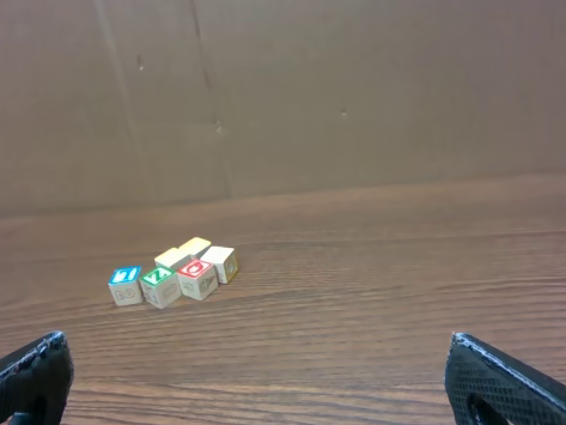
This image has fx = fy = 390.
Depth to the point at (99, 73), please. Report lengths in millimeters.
578
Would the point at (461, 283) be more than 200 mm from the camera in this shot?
Yes.
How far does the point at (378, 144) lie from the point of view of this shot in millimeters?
590
